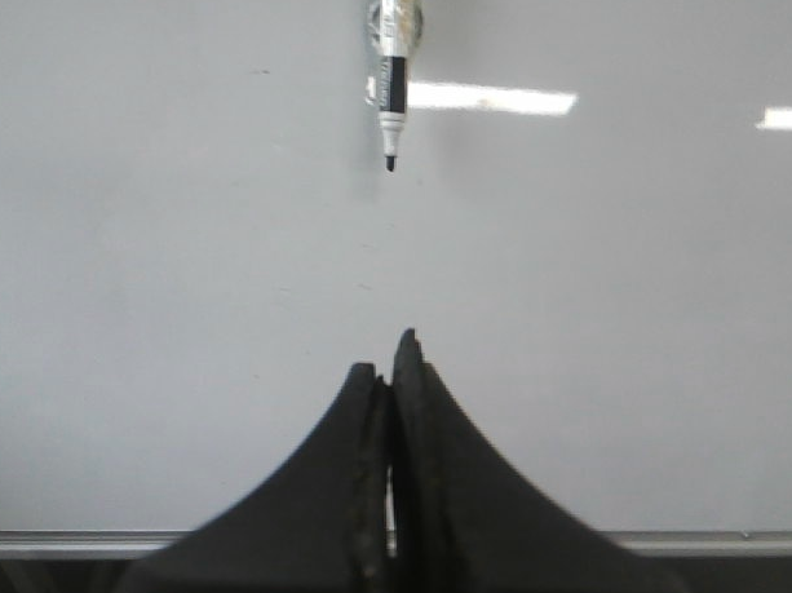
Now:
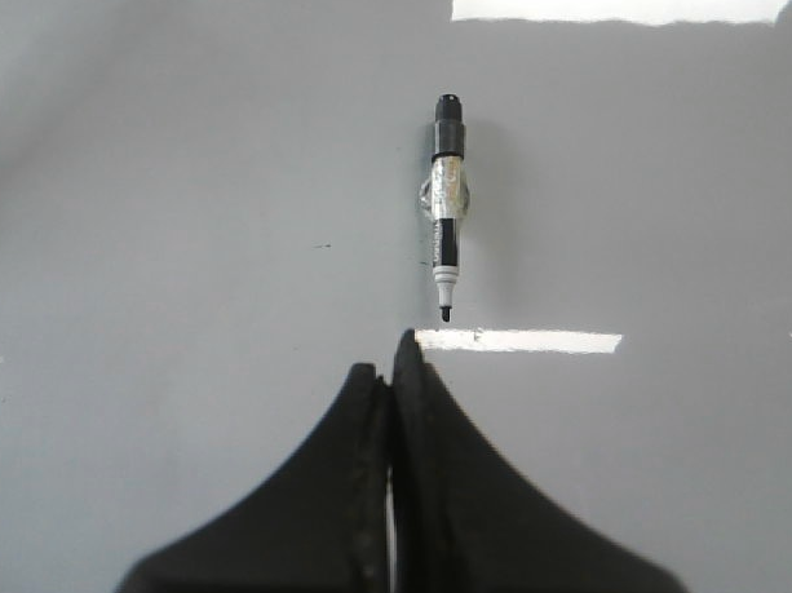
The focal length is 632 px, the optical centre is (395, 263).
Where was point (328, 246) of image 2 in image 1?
[265, 74]
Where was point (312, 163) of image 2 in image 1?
out of view
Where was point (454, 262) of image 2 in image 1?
[401, 109]
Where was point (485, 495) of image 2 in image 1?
on the gripper
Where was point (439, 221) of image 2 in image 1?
[389, 59]
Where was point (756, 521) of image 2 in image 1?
[654, 352]
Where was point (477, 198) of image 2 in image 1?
[430, 22]
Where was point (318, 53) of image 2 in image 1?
out of view
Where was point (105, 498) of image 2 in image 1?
[50, 322]
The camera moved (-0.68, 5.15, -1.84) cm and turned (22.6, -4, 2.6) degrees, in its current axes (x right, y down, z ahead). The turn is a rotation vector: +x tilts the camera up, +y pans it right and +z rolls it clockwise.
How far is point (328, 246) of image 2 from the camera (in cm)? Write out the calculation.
Same point in image 1: (265, 74)
Lens distortion: small
Corrected for the turn = (265, 74) rotated by (-22.6, 4, -2.6) degrees = (312, 334)
Shift in y = 334 - 246 = 88 px
Pixels from centre = 334 - 263 = 71 px
Depth = (focal length × move down - pixels from centre × move ahead) / shift = (632 × 5.15 - 71 × (-1.84)) / 88 = (3254.8 - (-130.64)) / 88 = 3385.44 / 88 = 38.5 cm
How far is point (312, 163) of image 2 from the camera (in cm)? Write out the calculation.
Same point in image 1: out of view, so can't triangulate
Depth ≈ 38.9 cm
